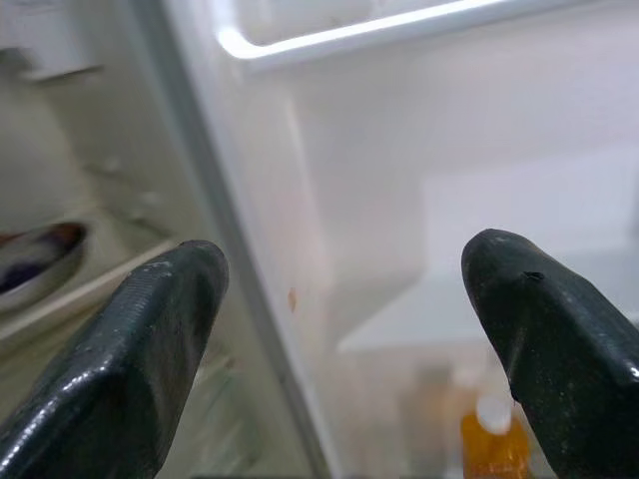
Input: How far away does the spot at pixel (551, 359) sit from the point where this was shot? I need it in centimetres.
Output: 6.9
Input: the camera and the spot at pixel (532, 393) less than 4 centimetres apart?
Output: No
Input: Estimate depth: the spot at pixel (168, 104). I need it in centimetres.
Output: 27.3
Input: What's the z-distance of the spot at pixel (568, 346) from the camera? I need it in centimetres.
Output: 6.4
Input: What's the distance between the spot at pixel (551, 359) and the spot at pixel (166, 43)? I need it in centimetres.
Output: 25.2
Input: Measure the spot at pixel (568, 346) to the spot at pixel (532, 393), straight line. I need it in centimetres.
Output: 1.5
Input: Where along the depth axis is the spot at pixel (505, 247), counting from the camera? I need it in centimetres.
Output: 8.5
